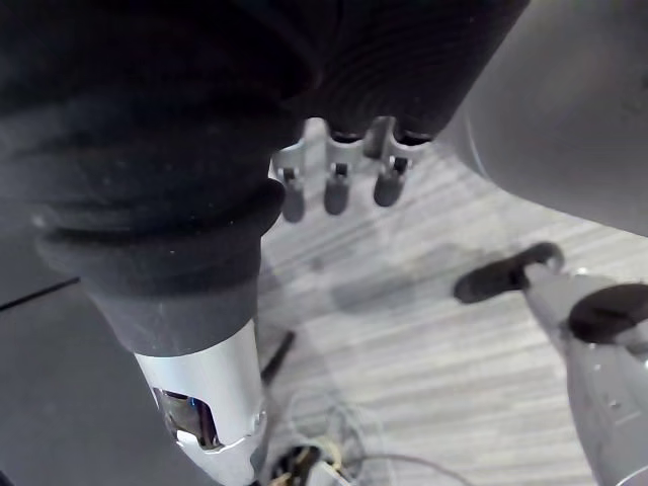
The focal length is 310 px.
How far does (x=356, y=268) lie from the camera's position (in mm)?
670

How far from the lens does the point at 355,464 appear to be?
0.879 m

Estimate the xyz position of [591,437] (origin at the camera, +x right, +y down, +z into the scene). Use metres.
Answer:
(0.227, 0.151, 0.248)

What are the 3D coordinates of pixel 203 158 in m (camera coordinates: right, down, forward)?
(-0.019, -0.016, 0.051)

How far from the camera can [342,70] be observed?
0.075 meters

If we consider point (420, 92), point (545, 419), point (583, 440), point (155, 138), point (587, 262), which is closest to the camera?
point (155, 138)

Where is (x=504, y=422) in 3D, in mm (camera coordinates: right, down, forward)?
(435, 387, 709)

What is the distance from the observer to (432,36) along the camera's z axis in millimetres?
65

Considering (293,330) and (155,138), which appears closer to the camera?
(155,138)

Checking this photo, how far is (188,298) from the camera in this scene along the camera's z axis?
61 millimetres

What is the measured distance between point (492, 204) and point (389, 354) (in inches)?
15.71

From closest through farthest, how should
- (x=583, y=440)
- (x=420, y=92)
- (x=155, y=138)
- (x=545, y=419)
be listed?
(x=155, y=138)
(x=420, y=92)
(x=583, y=440)
(x=545, y=419)

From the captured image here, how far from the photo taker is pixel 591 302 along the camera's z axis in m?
0.334

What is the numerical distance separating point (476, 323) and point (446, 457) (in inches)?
15.93

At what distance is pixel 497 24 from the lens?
0.063 m

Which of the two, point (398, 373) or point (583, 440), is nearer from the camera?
point (583, 440)

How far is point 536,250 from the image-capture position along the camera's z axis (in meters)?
0.562

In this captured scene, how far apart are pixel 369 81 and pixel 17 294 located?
0.424m

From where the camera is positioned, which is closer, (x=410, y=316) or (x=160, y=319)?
(x=160, y=319)

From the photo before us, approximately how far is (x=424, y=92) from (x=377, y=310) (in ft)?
2.111

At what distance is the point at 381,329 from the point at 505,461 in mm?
458

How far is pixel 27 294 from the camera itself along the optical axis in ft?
1.086
